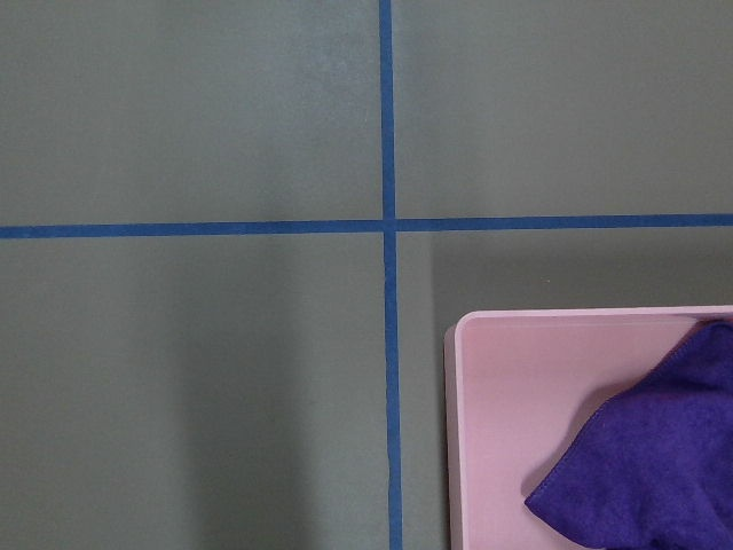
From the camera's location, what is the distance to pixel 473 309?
0.42 metres

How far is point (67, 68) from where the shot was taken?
43.4 centimetres

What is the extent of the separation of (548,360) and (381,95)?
9.88 inches

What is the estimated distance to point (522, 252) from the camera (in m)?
0.42

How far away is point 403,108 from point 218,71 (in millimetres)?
155

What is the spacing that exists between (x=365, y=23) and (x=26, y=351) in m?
0.38

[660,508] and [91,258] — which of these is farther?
[91,258]

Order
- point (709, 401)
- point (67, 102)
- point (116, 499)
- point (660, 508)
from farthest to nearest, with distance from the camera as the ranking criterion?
point (67, 102), point (116, 499), point (709, 401), point (660, 508)

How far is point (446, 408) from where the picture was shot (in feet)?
1.33

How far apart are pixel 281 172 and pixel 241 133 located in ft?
0.15

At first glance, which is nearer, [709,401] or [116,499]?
[709,401]

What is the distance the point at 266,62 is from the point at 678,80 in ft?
1.12

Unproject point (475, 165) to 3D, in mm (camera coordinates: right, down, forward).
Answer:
(88, -88, 430)

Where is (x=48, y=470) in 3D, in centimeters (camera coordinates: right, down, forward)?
(-24.6, 15.2, 40.7)

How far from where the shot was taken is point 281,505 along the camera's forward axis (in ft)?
1.33

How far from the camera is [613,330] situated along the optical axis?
0.42 meters

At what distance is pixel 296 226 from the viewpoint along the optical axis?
1.395ft

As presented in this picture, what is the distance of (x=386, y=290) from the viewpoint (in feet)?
1.38

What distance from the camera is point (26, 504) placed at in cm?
40.5

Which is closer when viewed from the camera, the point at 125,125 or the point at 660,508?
the point at 660,508

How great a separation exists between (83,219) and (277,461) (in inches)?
9.71

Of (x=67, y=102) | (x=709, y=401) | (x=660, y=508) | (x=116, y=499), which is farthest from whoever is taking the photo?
(x=67, y=102)

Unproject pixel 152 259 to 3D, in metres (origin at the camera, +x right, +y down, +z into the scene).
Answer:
(-0.171, -0.011, 0.422)
